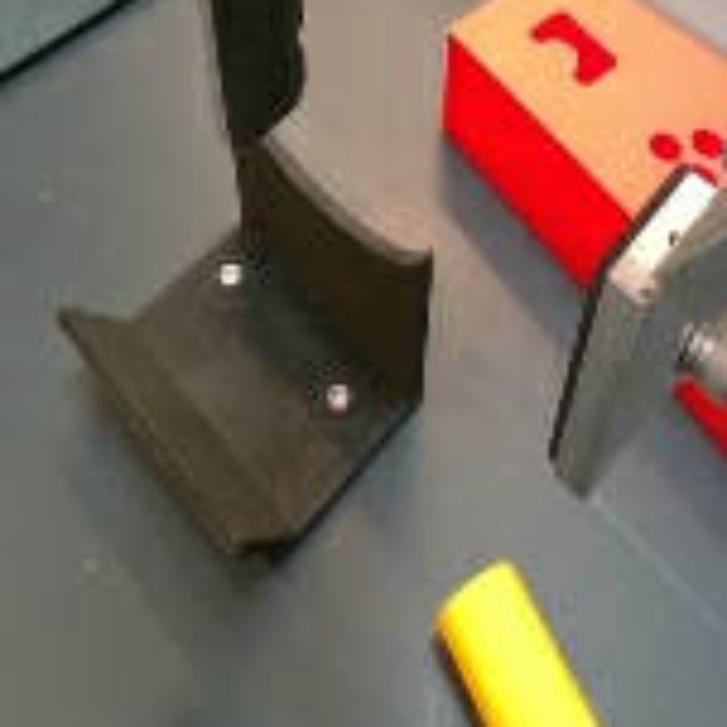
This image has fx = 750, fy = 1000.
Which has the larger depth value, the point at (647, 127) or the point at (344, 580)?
point at (647, 127)
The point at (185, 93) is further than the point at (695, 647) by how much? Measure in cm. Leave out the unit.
14.9
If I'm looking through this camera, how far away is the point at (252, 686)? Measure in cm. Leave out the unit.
28.5
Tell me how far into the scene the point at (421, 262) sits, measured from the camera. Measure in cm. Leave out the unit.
28.5
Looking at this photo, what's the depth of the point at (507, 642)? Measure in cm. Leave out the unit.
26.7
